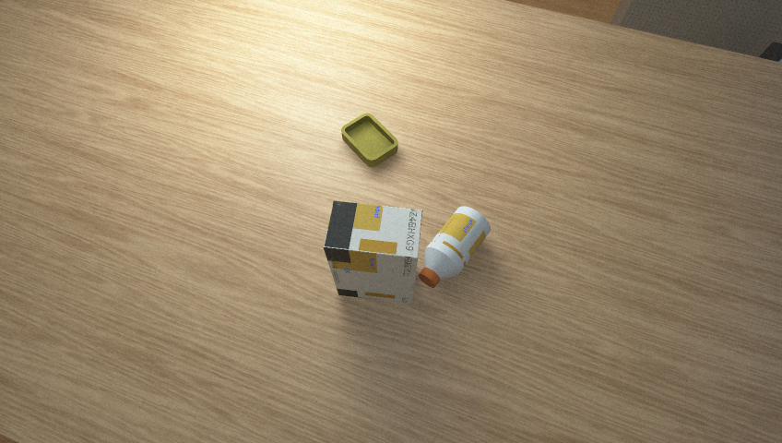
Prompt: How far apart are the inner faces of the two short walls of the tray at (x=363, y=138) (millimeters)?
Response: 82mm

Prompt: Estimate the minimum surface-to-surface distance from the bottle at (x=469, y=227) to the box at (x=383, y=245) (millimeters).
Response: 5mm

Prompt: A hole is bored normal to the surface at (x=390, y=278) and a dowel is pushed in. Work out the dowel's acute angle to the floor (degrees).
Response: 0°

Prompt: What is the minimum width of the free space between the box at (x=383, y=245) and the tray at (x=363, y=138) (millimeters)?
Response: 173mm

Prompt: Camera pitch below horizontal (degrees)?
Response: 62°

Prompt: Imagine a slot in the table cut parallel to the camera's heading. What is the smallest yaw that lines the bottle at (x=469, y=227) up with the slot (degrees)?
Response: 38°

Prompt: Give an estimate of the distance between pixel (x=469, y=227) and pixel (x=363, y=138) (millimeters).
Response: 270mm

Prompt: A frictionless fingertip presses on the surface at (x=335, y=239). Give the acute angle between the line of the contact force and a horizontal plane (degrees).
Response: 90°

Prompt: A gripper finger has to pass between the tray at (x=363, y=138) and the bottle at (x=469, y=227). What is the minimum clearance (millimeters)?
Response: 164mm

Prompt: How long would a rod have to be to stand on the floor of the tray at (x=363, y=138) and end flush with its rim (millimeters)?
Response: 15mm

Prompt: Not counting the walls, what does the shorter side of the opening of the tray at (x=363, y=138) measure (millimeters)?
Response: 55mm

